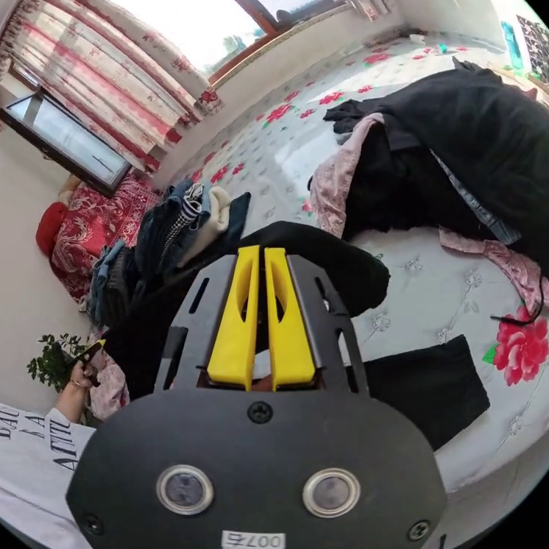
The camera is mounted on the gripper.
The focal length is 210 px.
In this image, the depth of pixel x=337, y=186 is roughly 0.56 meters.
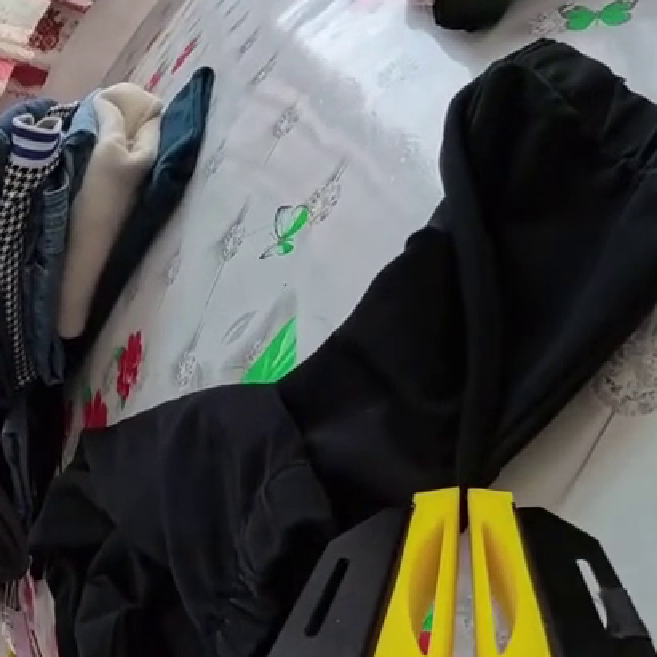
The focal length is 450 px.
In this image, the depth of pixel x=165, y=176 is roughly 0.72 meters.
